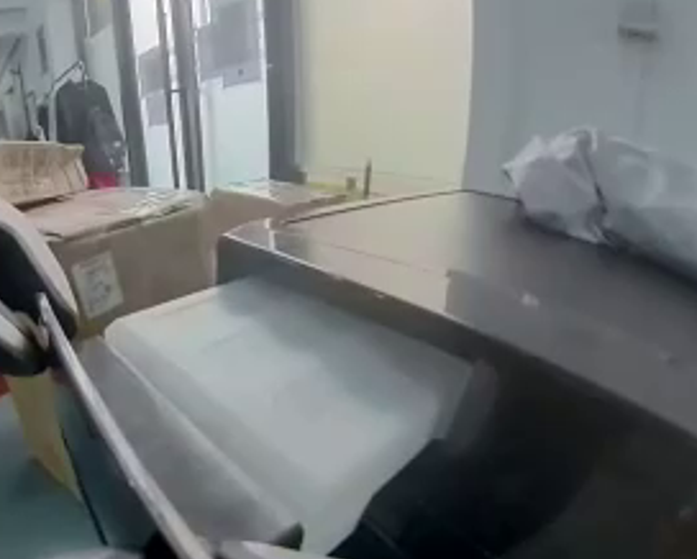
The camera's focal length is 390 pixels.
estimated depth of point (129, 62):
2338 millimetres
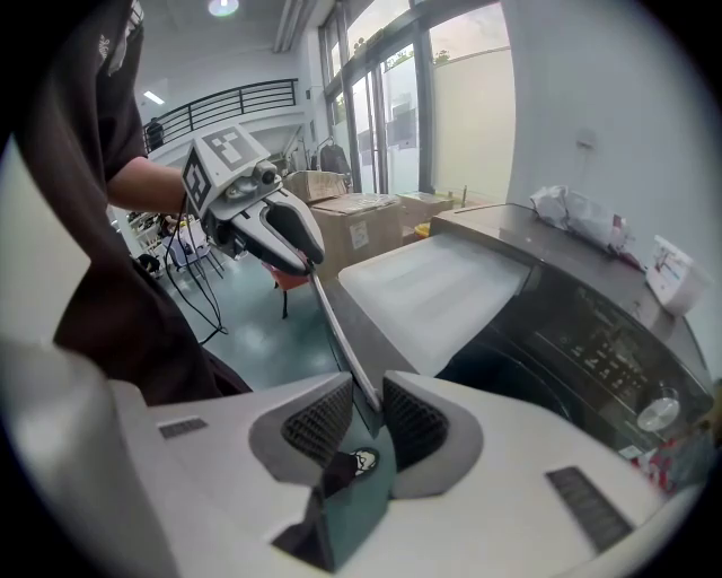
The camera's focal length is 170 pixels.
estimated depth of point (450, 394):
62 millimetres
